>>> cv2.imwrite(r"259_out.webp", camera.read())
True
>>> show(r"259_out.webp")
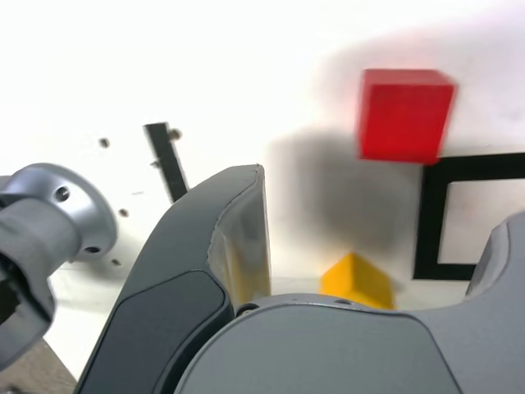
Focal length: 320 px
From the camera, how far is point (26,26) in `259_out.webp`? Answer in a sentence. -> The distance between the lens and point (26,26) in `259_out.webp` is 217 mm.
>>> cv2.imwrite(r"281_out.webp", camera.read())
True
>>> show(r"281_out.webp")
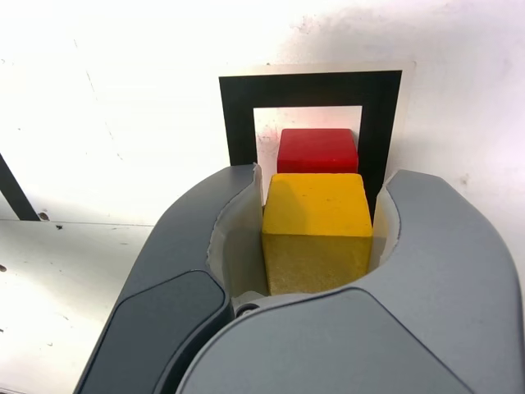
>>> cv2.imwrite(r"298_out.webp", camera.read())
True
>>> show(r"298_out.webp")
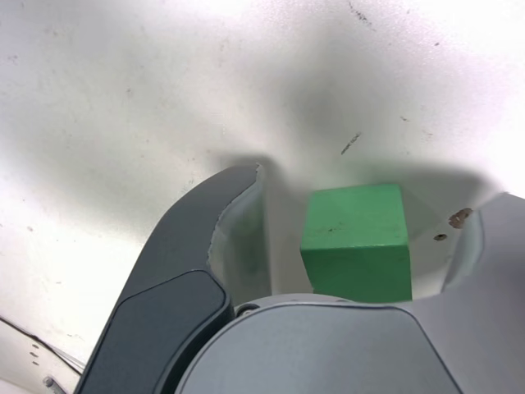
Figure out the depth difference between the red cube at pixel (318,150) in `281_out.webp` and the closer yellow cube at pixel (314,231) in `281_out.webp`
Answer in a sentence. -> The red cube at pixel (318,150) in `281_out.webp` sits deeper in the scene than the yellow cube at pixel (314,231) in `281_out.webp`, by 53 mm.
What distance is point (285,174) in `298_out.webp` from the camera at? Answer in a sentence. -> The estimated depth of point (285,174) in `298_out.webp` from the camera is 154 mm.
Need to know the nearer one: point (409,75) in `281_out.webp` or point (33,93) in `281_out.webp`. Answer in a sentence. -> Looking at point (409,75) in `281_out.webp` and point (33,93) in `281_out.webp`, what sits nearer the lens is point (409,75) in `281_out.webp`.
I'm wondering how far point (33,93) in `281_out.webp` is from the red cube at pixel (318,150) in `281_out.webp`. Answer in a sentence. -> The segment joining the red cube at pixel (318,150) in `281_out.webp` and point (33,93) in `281_out.webp` has a length of 180 mm.
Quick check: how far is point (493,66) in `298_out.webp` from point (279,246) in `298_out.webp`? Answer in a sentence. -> Taking depth into account, point (493,66) in `298_out.webp` and point (279,246) in `298_out.webp` are 124 mm apart.
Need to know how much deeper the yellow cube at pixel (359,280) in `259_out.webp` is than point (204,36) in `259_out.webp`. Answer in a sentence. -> With point (204,36) in `259_out.webp` set to zero depth, the yellow cube at pixel (359,280) in `259_out.webp` sits at 42 mm.
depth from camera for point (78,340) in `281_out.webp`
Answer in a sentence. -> From where the picture was taken, point (78,340) in `281_out.webp` is about 373 mm away.
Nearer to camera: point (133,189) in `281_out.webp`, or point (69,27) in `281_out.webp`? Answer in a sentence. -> Comparing point (133,189) in `281_out.webp` and point (69,27) in `281_out.webp`, the smaller distance from the camera belongs to point (69,27) in `281_out.webp`.
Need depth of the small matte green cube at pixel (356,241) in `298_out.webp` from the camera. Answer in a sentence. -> From the look of it, the small matte green cube at pixel (356,241) in `298_out.webp` is 114 mm from the camera.
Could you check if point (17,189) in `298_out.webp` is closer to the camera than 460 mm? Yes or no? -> Yes.
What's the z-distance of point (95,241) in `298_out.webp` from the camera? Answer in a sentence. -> The depth of point (95,241) in `298_out.webp` is 224 mm.
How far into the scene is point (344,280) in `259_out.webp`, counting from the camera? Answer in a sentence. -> Point (344,280) in `259_out.webp` appears at a camera distance of 242 mm.
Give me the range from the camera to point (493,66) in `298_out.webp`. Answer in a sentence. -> Measured from the camera, point (493,66) in `298_out.webp` is 109 mm away.
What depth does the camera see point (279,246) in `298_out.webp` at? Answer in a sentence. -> Relative to the camera, point (279,246) in `298_out.webp` sits at a depth of 183 mm.
